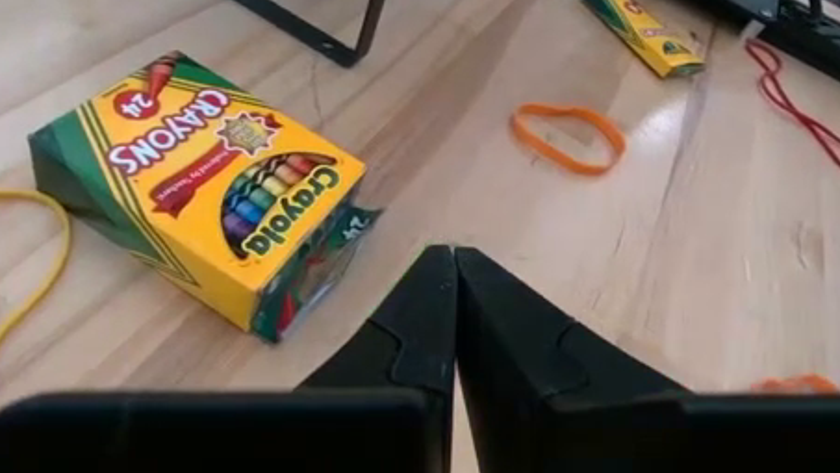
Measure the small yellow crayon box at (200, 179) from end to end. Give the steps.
Real size ≈ 11.2 cm
Opposite edges: (83, 102), (342, 272)
Size in pixels = √((342 − 83)² + (272 − 102)²) = 310 px
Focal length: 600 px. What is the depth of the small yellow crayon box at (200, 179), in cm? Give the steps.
Depth = focal length × real size / size in pixels = 600 × 11.2 / 310 = 21.7 cm
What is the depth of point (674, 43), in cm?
41.8
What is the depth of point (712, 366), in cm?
25.2
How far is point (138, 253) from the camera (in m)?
0.206
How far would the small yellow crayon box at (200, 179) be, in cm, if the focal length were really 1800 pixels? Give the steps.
Depth = focal length × real size / size in pixels = 1800 × 11.2 / 310 = 65.0 cm
